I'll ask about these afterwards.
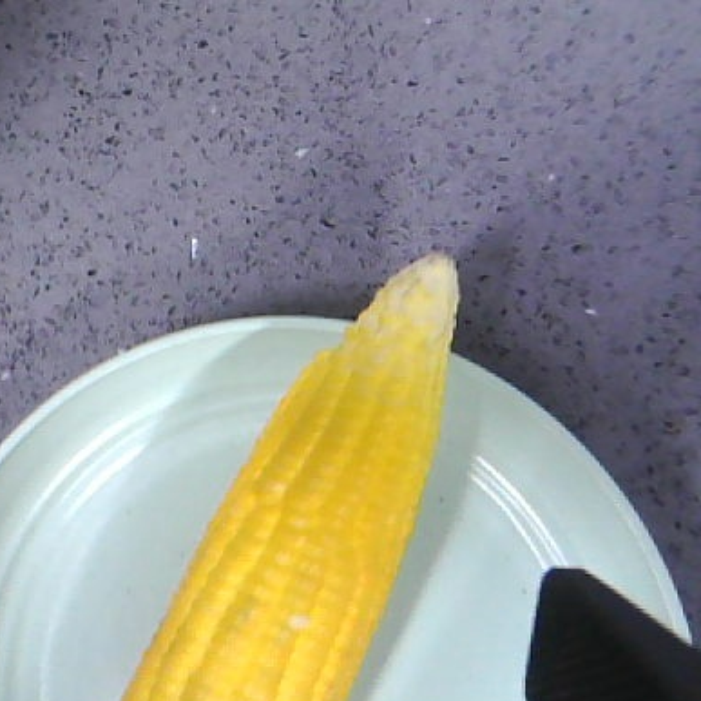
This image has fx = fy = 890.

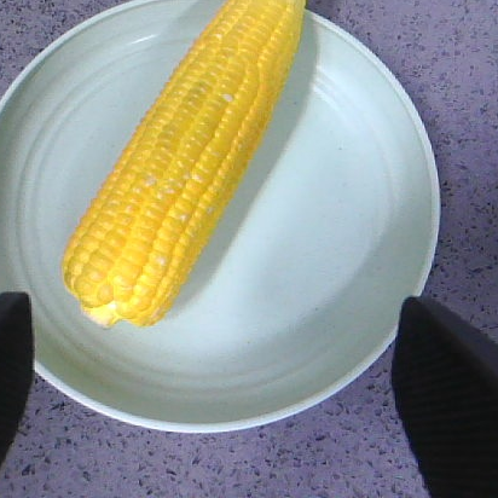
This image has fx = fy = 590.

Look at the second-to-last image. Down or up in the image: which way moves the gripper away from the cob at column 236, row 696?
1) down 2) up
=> 2) up
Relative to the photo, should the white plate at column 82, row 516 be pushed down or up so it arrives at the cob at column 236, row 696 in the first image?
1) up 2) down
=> 2) down
